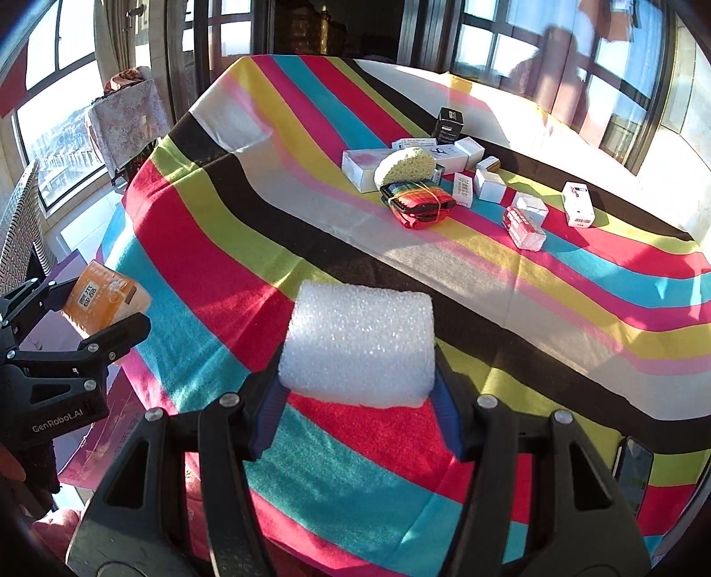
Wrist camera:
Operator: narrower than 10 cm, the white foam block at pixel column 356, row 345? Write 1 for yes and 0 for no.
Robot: 1
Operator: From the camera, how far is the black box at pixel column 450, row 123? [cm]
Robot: 37.9 cm
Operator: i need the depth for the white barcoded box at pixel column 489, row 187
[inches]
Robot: 13.8 in
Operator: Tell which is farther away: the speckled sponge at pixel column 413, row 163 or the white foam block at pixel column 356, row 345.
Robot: The speckled sponge
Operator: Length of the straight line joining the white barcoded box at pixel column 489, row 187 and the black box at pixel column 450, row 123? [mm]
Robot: 133 mm
